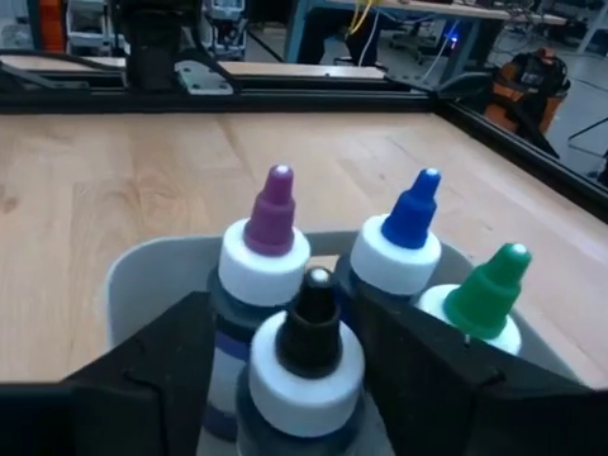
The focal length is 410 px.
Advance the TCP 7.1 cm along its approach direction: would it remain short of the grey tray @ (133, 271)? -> No
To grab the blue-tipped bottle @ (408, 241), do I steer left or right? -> right
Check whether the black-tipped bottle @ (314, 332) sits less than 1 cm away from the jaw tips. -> No
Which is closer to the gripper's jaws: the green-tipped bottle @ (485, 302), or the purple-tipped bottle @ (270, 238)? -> purple-tipped bottle
